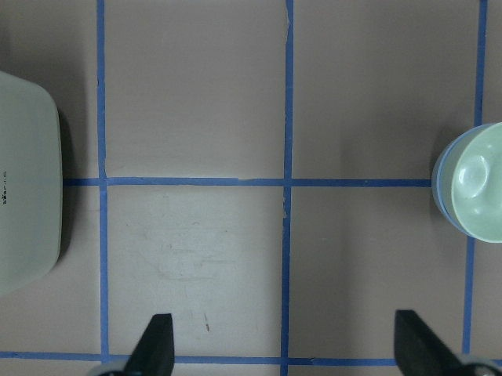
Tell the distance of the fingers tips to the green bowl at 478,192.
A) 3243 millimeters
B) 1617 millimeters
C) 402 millimeters
D) 806 millimeters
C)
